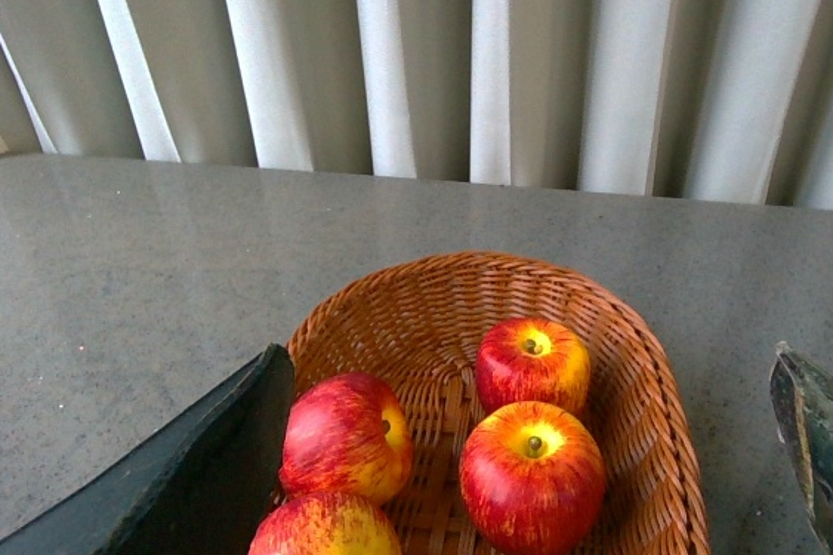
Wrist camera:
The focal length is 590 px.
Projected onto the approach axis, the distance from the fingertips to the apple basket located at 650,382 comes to 0.174 m.
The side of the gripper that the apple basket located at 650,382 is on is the right.
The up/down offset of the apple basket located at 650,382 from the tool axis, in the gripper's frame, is 0.168 m down.
